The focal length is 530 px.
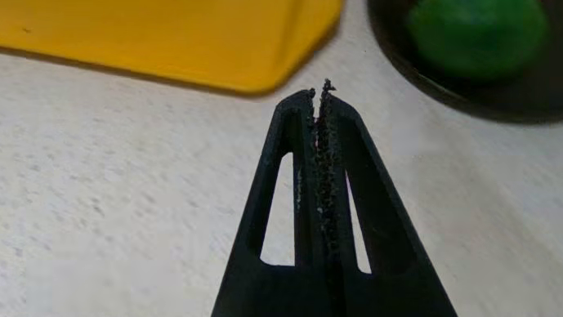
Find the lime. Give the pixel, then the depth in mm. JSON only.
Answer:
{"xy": [477, 27], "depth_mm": 311}

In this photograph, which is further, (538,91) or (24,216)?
(538,91)

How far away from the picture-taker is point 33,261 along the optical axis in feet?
0.942

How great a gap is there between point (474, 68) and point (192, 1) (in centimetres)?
20.5

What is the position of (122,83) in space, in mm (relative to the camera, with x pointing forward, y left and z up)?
(348, 107, 51)

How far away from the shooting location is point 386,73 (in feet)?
1.207

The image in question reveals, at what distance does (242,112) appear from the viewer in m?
0.344

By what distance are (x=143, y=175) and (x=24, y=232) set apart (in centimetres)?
7.4

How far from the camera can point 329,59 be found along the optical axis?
371 mm

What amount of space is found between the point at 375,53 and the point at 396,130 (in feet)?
0.214

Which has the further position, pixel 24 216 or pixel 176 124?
pixel 176 124

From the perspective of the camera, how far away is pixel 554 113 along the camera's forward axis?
13.60 inches

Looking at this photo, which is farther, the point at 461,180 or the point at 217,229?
the point at 461,180

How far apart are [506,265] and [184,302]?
0.603 feet

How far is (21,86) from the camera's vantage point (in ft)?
1.121

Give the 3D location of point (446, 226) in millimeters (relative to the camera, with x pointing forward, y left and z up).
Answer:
(316, -98, -40)

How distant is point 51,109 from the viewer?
0.334 metres

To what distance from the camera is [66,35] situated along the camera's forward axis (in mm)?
359
